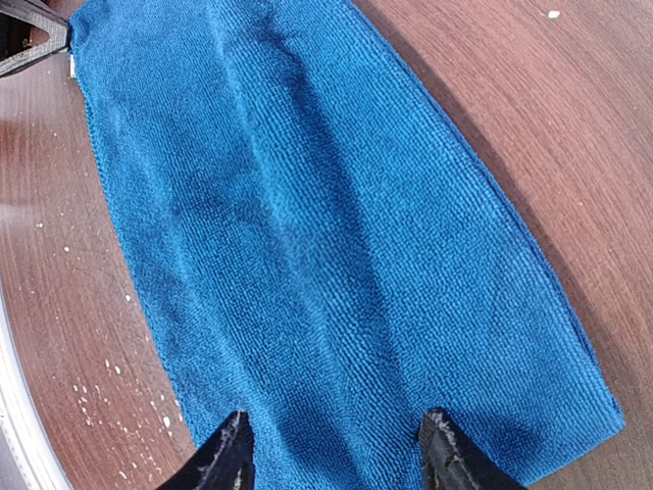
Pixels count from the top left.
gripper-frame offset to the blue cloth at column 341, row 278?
0.1cm to the right, 3.6cm up and 2.7cm forward
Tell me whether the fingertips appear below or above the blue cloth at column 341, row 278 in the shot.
below
